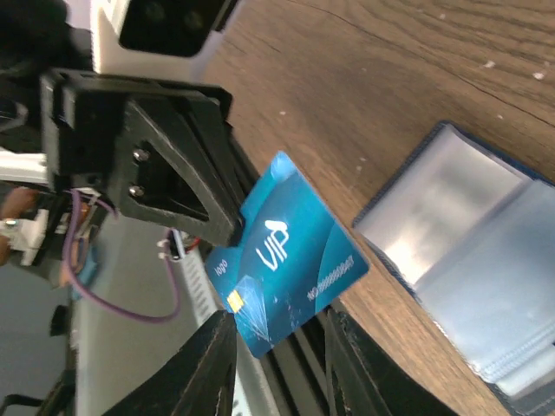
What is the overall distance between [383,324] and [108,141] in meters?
0.208

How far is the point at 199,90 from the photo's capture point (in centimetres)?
19.8

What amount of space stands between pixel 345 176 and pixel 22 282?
362.7cm

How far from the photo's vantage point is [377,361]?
0.063 m

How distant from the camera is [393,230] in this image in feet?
0.777

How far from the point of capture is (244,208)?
14.4 centimetres

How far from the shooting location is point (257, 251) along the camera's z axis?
14.2 cm

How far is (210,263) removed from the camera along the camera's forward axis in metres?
0.169

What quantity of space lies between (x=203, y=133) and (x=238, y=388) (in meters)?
0.256

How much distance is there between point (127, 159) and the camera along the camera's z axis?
166 mm

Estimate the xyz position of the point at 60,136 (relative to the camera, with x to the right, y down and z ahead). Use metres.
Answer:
(-0.099, -0.033, 0.154)

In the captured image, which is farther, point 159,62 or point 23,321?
point 23,321

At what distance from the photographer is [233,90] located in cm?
49.2

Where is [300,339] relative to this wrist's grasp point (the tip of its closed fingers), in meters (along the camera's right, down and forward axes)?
(0.019, 0.075, 0.187)

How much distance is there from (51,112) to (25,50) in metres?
0.066

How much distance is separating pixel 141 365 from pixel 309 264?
0.440 metres

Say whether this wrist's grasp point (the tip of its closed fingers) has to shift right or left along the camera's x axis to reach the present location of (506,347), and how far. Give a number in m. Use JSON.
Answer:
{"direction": "right", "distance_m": 0.115}

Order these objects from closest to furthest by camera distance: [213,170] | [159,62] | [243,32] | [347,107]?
[213,170] → [159,62] → [347,107] → [243,32]

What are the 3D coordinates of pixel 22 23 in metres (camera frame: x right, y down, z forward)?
(-0.134, -0.097, 0.177)

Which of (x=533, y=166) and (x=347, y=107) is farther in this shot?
(x=347, y=107)

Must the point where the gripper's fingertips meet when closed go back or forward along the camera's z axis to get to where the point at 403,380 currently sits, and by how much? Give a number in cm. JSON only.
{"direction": "back", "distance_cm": 3.8}

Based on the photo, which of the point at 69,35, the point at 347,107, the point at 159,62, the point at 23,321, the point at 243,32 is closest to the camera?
the point at 159,62

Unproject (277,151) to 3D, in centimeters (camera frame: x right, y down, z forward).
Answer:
(0.1, -6.3, 37.8)

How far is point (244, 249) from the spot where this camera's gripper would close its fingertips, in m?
0.057

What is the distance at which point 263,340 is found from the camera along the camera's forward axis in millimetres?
148

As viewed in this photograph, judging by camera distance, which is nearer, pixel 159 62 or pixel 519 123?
pixel 159 62

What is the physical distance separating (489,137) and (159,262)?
1.476 ft
